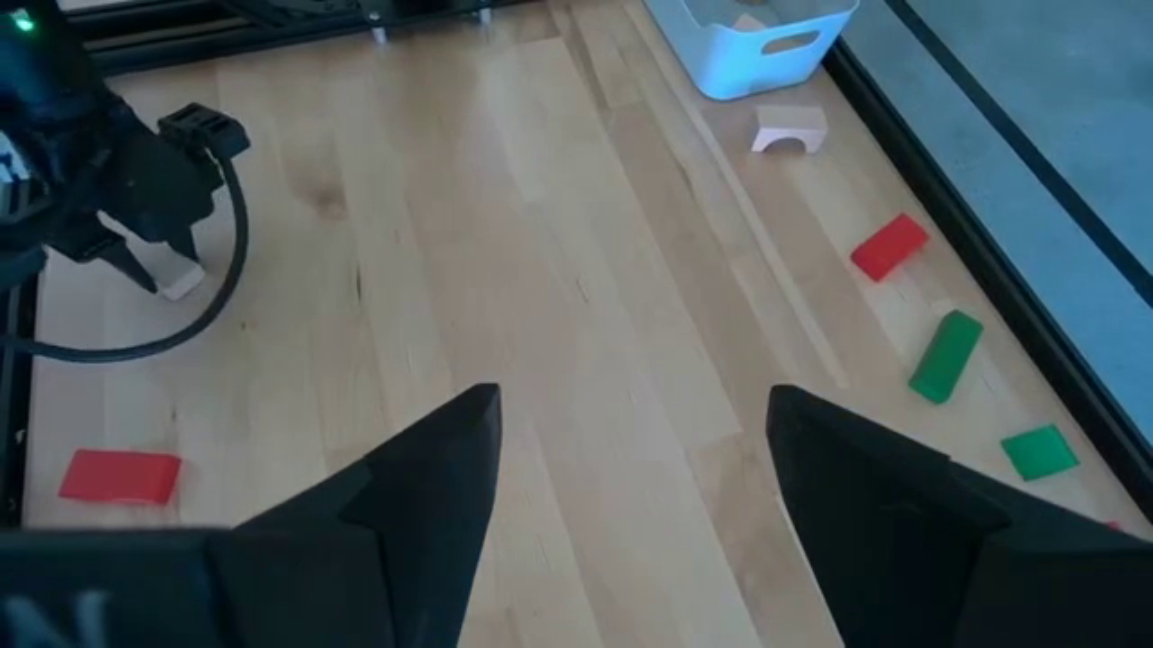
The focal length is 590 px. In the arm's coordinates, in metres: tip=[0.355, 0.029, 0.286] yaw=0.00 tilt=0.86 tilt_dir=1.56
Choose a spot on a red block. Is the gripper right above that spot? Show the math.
Red block: pixel (130, 477)
Spot straight below the gripper: (581, 576)
Gap right in the picture: about -0.291 m
Gap up in the picture: about 0.052 m
Picture right, in the arm's axes = (cos(yaw), sin(yaw)) = (cos(0.00), sin(0.00)) = (1.000, 0.000)
Picture up, in the arm's axes = (-sin(yaw), cos(yaw)) = (0.000, 1.000)
Move = gap right * picture right + gap up * picture up = -0.291 * (1.000, 0.000) + 0.052 * (0.000, 1.000) = (-0.291, 0.052) m
Goal = tip + move = (0.355, 0.029) + (-0.291, 0.052) = (0.064, 0.081) m
Distance to move = sqrt((-0.291)^2 + 0.052^2) = 0.296 m
Lined up (within 0.02 m)? 0.296 >= 0.02, so no
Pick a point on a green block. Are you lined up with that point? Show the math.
Green block: pixel (934, 378)
Spot straight below the gripper: (581, 576)
Gap right in the picture: about 0.259 m
Gap up in the picture: about 0.134 m
Picture right, in the arm's axes = (cos(yaw), sin(yaw)) = (cos(0.00), sin(0.00)) = (1.000, 0.000)
Picture up, in the arm's axes = (-sin(yaw), cos(yaw)) = (0.000, 1.000)
Move = gap right * picture right + gap up * picture up = 0.259 * (1.000, 0.000) + 0.134 * (0.000, 1.000) = (0.259, 0.134) m
Goal = tip + move = (0.355, 0.029) + (0.259, 0.134) = (0.614, 0.163) m
Distance to move = sqrt(0.259^2 + 0.134^2) = 0.292 m
Lined up (within 0.02 m)? 0.292 >= 0.02, so no
